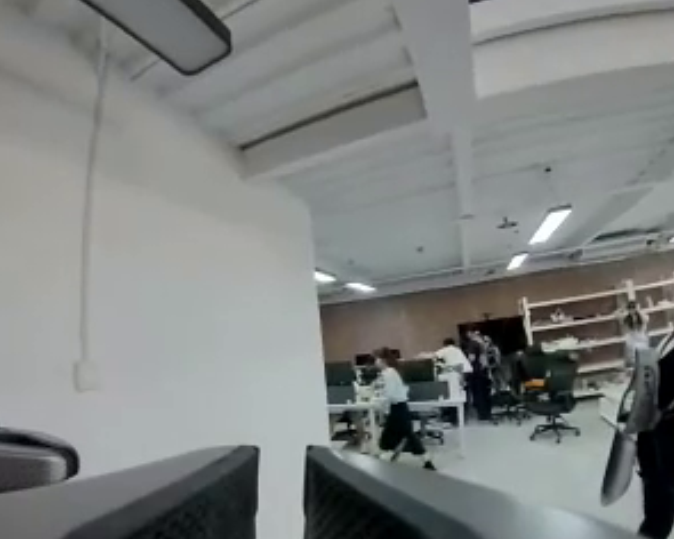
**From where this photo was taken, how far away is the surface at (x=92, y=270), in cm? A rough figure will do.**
100 cm.

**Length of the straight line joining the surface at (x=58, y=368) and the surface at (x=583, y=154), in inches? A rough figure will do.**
142 in.

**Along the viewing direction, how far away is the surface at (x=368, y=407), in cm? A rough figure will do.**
437 cm.

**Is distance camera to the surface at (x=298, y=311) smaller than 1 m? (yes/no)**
No.

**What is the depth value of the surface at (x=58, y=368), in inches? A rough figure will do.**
32 in.

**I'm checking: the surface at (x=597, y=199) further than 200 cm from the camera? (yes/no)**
Yes.

